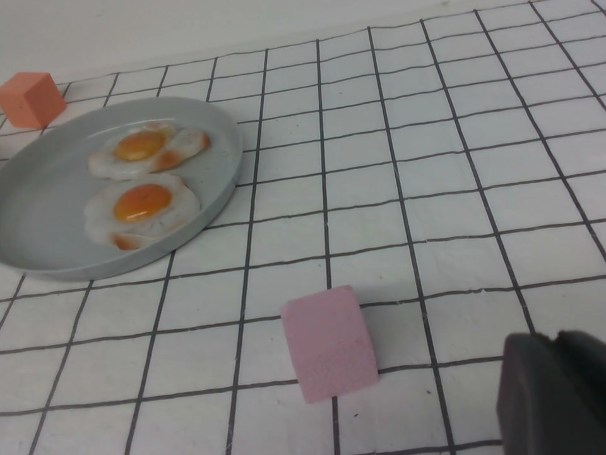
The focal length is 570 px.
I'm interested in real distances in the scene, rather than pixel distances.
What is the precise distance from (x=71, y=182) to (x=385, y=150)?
228 millimetres

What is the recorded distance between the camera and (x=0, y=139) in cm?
50.6

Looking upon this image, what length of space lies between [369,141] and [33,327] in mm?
242

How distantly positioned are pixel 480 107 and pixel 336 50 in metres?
0.16

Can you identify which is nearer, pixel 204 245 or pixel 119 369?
pixel 119 369

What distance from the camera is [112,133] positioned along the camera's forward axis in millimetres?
463

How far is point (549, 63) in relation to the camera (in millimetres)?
425

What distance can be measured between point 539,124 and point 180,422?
28.6cm

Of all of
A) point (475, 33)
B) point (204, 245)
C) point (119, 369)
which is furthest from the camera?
point (475, 33)

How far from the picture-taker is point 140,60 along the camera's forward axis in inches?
22.28

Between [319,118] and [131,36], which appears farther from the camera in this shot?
[131,36]

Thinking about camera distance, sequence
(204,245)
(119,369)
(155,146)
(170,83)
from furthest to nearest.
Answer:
(170,83)
(155,146)
(204,245)
(119,369)

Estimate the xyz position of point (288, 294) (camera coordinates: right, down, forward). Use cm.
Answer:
(-0.8, 3.6, 31.2)

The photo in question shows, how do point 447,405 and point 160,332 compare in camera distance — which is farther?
point 160,332

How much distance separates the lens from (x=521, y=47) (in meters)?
0.45

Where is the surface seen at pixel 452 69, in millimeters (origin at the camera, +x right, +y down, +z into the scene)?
(117, -123, 446)

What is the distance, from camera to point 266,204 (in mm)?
371

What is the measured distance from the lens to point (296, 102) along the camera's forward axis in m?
0.46

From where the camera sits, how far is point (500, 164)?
13.96 inches

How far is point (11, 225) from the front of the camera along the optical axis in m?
0.40

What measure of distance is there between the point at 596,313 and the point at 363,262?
0.389 ft

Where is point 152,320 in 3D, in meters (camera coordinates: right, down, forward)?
(-0.083, 0.051, 0.317)

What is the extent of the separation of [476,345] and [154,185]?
0.776 ft
